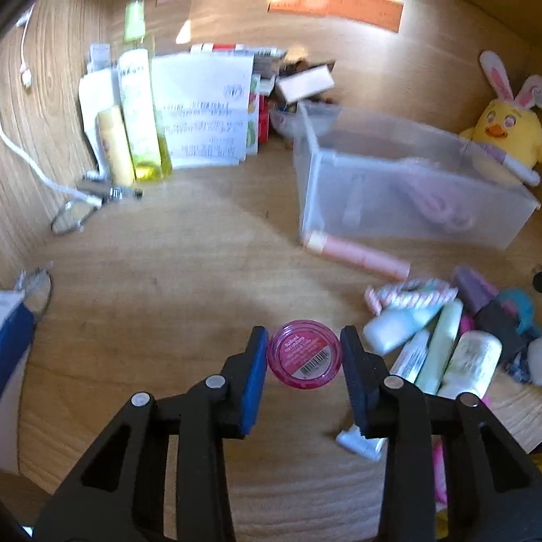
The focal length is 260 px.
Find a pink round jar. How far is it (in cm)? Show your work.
Pixel: (303, 355)
Endpoints: (304, 319), (304, 390)
Size in the image = 390 - 319 = 71 px
Physical size ~ 3.3 cm
Depth = focal length * physical size / size in the image = 260 * 3.3 / 71 = 12.1 cm
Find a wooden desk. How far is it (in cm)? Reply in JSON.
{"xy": [180, 292], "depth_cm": 16.1}
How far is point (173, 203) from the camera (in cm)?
22.5
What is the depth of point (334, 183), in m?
0.17
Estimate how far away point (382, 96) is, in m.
0.35
